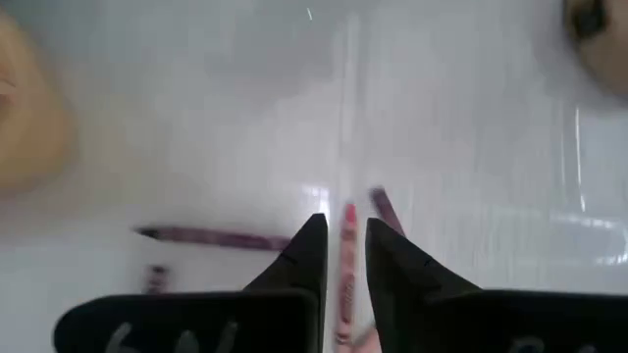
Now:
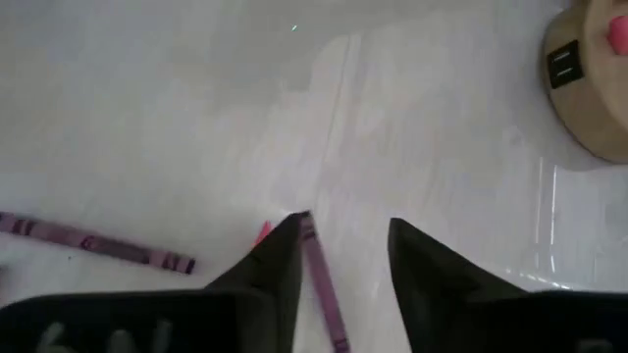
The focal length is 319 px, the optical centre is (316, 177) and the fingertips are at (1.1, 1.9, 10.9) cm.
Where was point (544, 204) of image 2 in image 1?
[571, 148]
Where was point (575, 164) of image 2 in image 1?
[603, 108]
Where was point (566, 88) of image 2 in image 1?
[592, 42]
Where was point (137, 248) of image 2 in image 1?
[258, 238]
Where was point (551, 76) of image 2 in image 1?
[578, 31]
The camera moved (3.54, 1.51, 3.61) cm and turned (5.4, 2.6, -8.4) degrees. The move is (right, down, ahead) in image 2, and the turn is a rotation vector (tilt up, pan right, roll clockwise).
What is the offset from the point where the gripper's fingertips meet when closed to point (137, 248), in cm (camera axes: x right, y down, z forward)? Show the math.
In image 1: (258, 238)
Lens distortion: small
With the camera's turn undone = (258, 238) rotated by (-5.4, -2.6, 8.4) degrees = (231, 260)
Disparity in x = 231 − 137 = 94 px
Pixels from centre = 231 − 316 = -85 px
Depth = (focal length × move right − pixels from centre × move ahead) / disparity = (319 × 3.54 − (-85) × 3.61) / 94 = (1129.26 − (-306.85)) / 94 = 1436.11 / 94 = 15.3 cm
Right of the camera = (x − centre x) × depth / focal length = (137 − 316) × 15.3 / 319 = -8.6 cm
Down from the camera = (y − centre y) × depth / focal length = (248 − 177) × 15.3 / 319 = 3.4 cm
From the fingertips = (right, down, depth) − fingertips = (-8.6, 3.4, 15.3) − (1.1, 1.9, 10.9) = (-9.7, 1.5, 4.4) cm
Between the fingers? no
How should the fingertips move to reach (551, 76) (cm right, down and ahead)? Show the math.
In image 1: (578, 31)
Lens distortion: small
With the camera's turn undone = (578, 31) rotated by (-5.4, -2.6, 8.4) degrees = (562, 106)
Disparity in y = 106 − 76 = 30 px
Pixels from centre = 106 − 177 = -71 px
Depth = (focal length × move down − pixels from centre × move ahead) / disparity = (319 × 1.51 − (-71) × 3.61) / 30 = (481.69 − (-256.31)) / 30 = 738 / 30 = 24.6 cm
Right of the camera ≈ 18.5 cm
Down from the camera ≈ -7.9 cm
From the fingertips = (right, down, depth) − fingertips = (18.5, -7.9, 24.6) − (1.1, 1.9, 10.9) = (17.4, -9.8, 13.7) cm
Between the fingers? no
